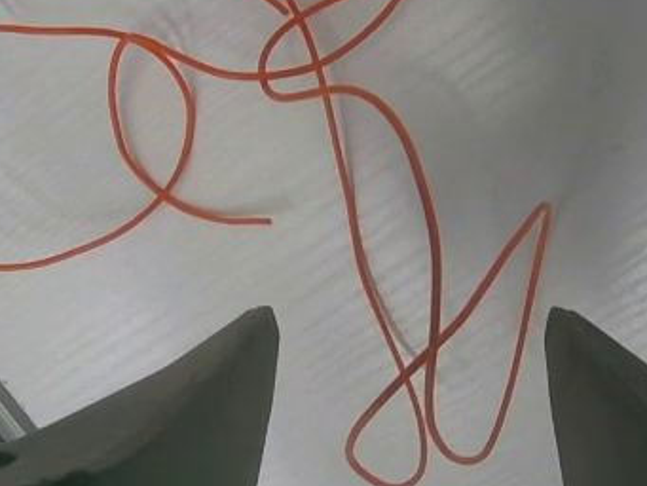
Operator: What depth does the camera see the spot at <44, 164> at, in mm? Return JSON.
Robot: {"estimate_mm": 235}
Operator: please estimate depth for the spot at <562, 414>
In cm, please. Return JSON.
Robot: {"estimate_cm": 13.4}
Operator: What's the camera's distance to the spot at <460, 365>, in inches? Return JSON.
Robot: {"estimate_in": 8.4}
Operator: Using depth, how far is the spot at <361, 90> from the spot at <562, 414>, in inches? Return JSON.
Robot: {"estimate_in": 4.1}
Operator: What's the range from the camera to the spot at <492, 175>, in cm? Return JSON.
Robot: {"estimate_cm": 19.7}
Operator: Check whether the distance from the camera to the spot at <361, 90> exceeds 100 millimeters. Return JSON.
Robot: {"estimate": true}
